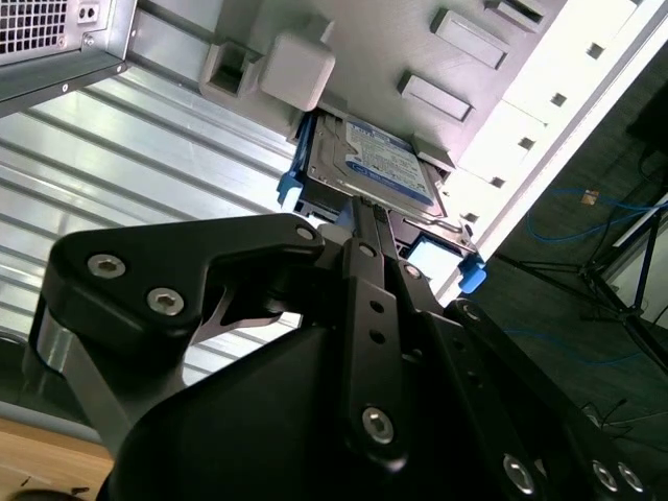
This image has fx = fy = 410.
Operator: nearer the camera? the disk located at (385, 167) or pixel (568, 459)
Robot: pixel (568, 459)
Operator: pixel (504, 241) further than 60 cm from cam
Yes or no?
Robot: yes
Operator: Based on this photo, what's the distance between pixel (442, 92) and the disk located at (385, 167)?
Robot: 9.9 cm
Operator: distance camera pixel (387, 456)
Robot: 6.1 cm
